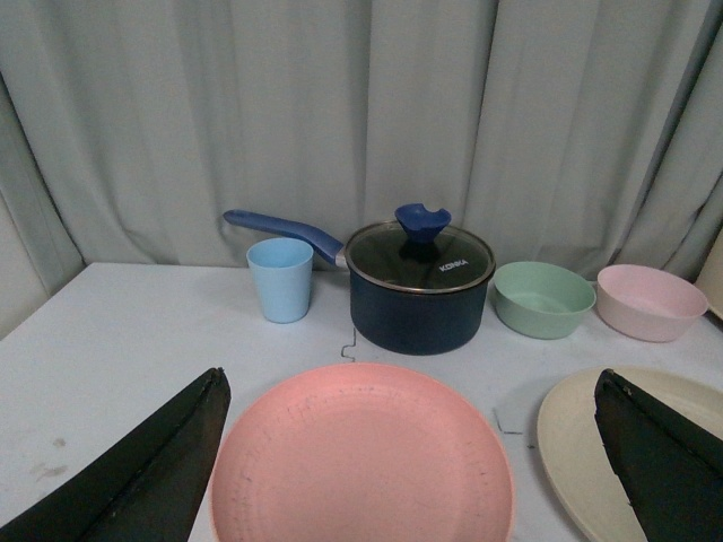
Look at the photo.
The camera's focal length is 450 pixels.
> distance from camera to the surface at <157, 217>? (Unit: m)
approximately 0.604 m
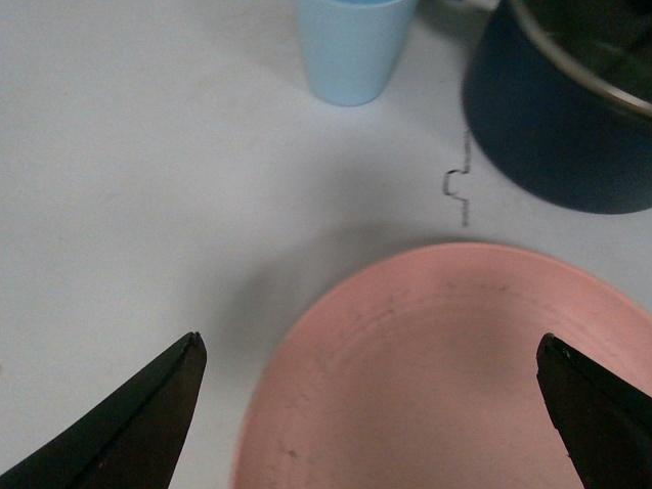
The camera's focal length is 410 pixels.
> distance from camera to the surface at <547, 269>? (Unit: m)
approximately 0.214 m
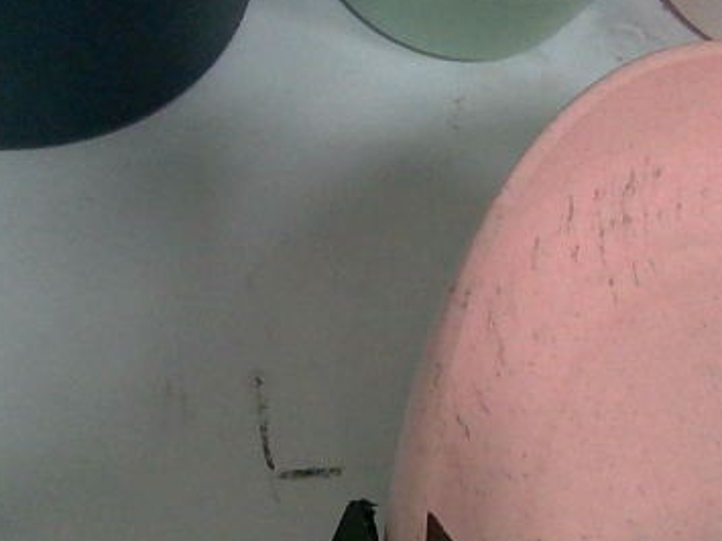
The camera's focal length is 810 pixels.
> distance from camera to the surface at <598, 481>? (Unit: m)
approximately 0.141 m
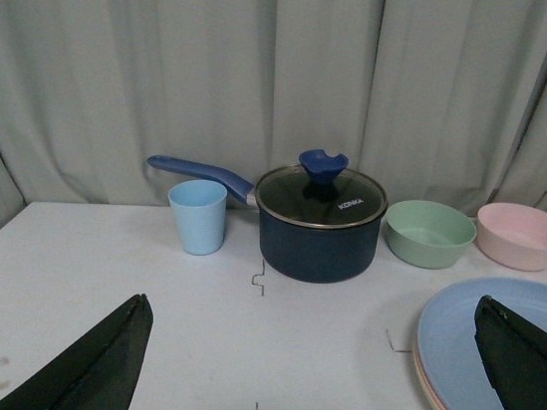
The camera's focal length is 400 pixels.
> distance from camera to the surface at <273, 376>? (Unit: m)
approximately 0.378 m
